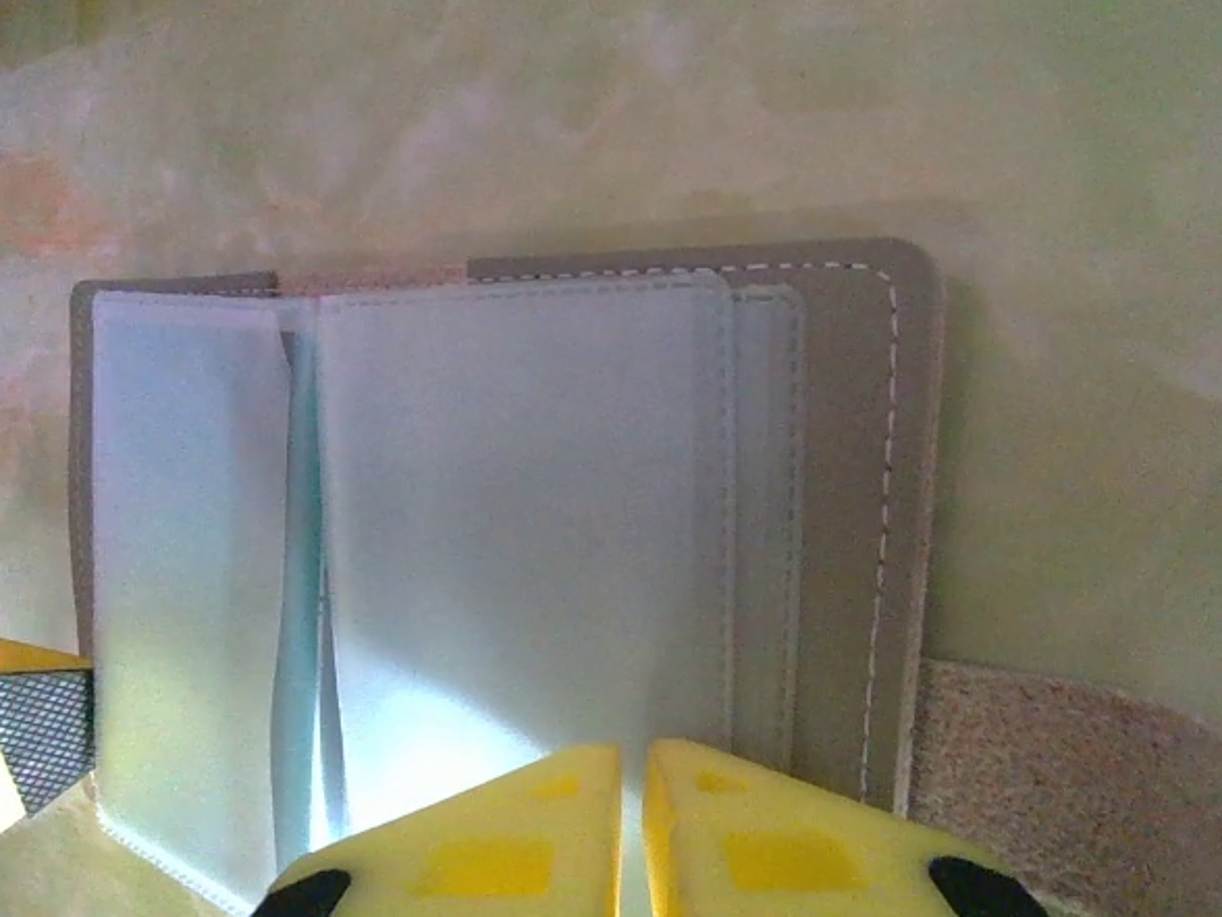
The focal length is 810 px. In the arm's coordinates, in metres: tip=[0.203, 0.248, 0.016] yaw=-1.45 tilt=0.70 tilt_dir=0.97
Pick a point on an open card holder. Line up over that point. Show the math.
Open card holder: pixel (869, 483)
Going straight down, the gripper lands at: (667, 763)
Offset right in the image ≈ 0.027 m
Offset up in the image ≈ 0.034 m
Image right, in the arm's axes = (cos(yaw), sin(yaw)) = (cos(-1.45), sin(-1.45)) = (0.121, -0.993)
Image up, in the arm's axes = (-sin(yaw), cos(yaw)) = (0.993, 0.121)
Move = offset right × image right + offset up × image up = 0.027 × (0.121, -0.993) + 0.034 × (0.993, 0.121) = (0.037, -0.023) m
Target = tip + move = (0.203, 0.248) + (0.037, -0.023) = (0.240, 0.225) m
Distance to move = √(0.037² + (-0.023)²) = 0.044 m
Lined up to begin with (within 0.02 m)? 0.044 ≥ 0.02, so no
